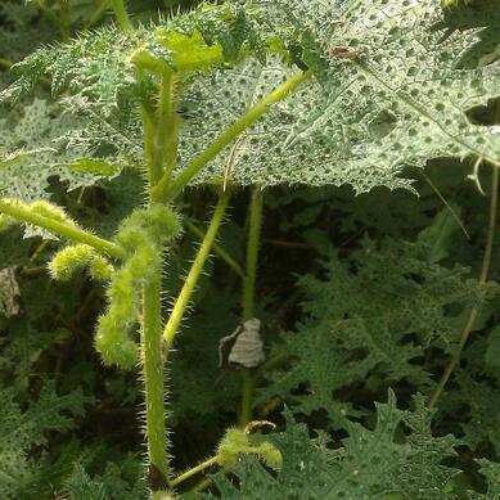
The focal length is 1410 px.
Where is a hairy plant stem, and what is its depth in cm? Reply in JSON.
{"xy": [152, 287], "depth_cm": 81.5}
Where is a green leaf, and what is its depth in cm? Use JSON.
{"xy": [352, 462], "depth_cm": 84.7}
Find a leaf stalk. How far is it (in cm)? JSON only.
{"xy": [232, 135], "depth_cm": 78.4}
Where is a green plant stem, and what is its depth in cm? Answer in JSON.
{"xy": [251, 294], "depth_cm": 109.7}
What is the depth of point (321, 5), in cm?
78.4
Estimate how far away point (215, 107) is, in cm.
93.6
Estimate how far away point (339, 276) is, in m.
1.087
